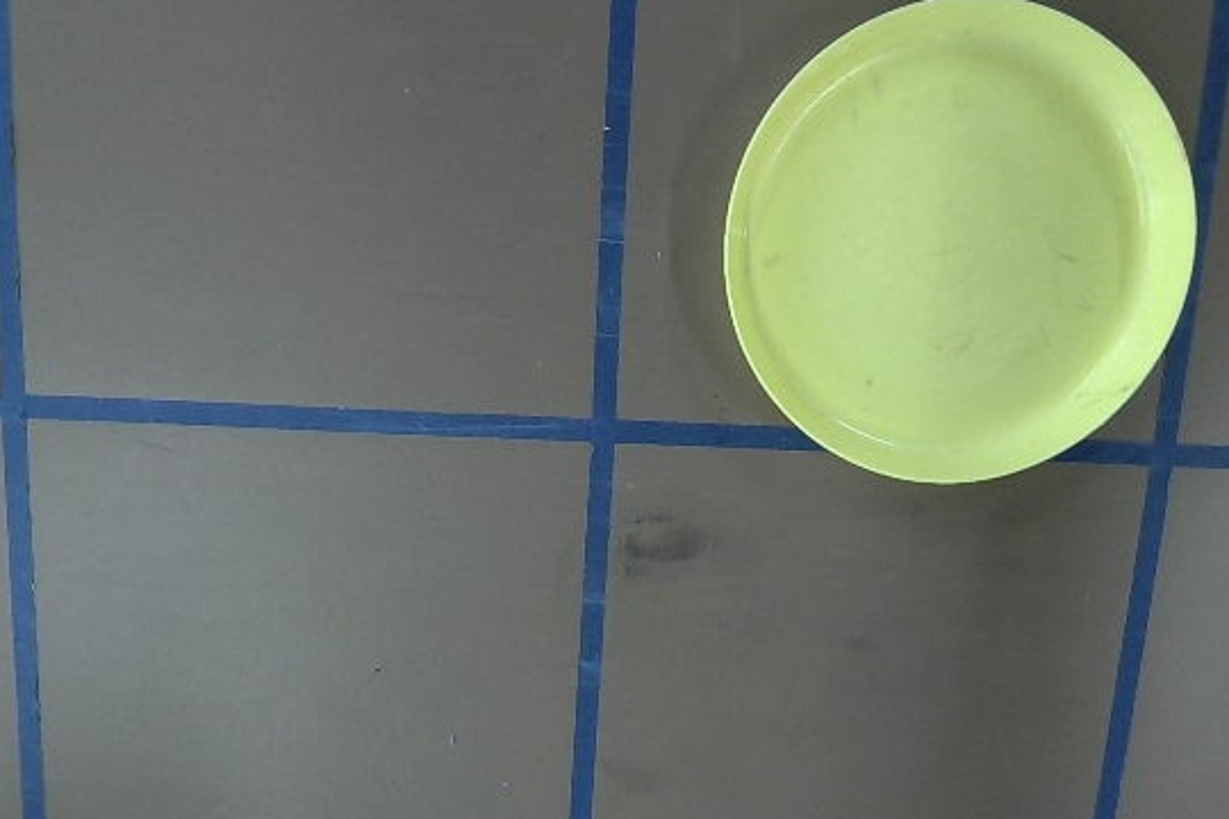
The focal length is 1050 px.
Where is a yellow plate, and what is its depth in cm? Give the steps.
Location: (963, 235)
Edge pixels: (722, 240), (1195, 240)
Size in pixels = 1195 − 722 = 473 px
Actual size ≈ 18.8 cm
Distance from the camera = focal length × actual size ÷ size in pixels = 1050 × 18.8 ÷ 473 = 41.7 cm
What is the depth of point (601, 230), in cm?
42.8
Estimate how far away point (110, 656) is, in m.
0.460
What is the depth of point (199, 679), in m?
0.462
